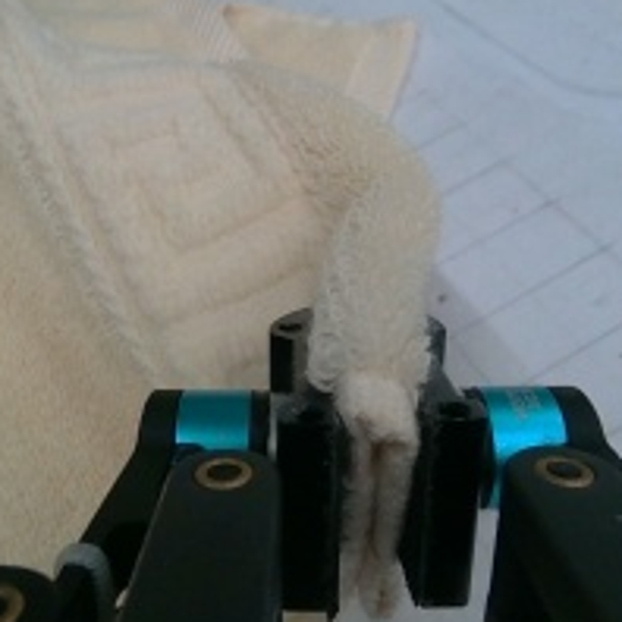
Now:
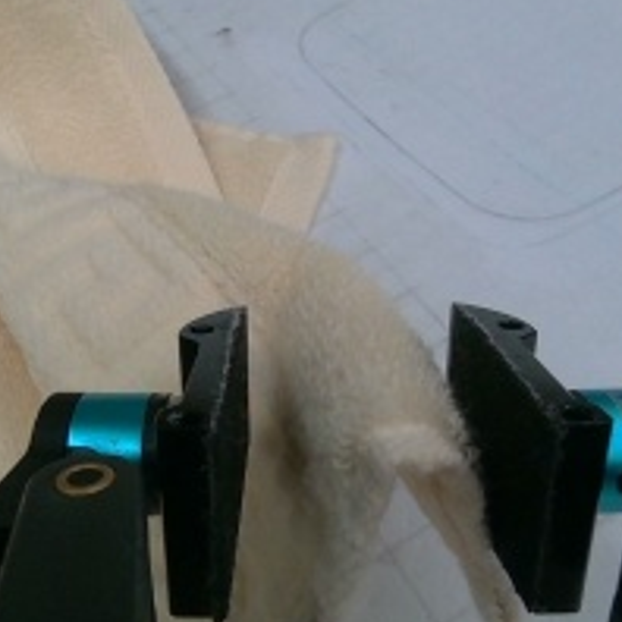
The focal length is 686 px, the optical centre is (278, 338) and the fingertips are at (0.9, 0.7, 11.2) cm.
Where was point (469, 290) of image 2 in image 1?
[565, 159]
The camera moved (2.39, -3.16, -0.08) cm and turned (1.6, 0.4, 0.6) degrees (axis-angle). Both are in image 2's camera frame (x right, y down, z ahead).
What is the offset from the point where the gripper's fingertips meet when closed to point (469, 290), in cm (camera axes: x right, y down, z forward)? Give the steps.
Match in image 1: (565, 159)
Lens distortion: small
Without the rotation = (565, 159) rotated by (-1.6, -0.4, -0.6) degrees = (556, 177)
Shift in y = 177 − 290 = -113 px
Pixels from centre = 177 − 338 = -161 px
Depth = (focal length × move down − pixels from centre × move ahead) / shift = (686 × (-3.16) − (-161) × (-0.08)) / (-113) = (-2167.76 − 12.88) / (-113) = -2180.64 / (-113) = 19.3 cm
Right of the camera = (x − centre x) × depth / focal length = (469 − 278) × 19.3 / 686 = 5.4 cm
Down from the camera = (y − centre y) × depth / focal length = (290 − 338) × 19.3 / 686 = -1.4 cm
Offset = (right, down, depth) − fingertips = (5.4, -1.4, 19.3) − (0.9, 0.7, 11.2) = (4.5, -2.1, 8.1) cm
Between the fingers? no
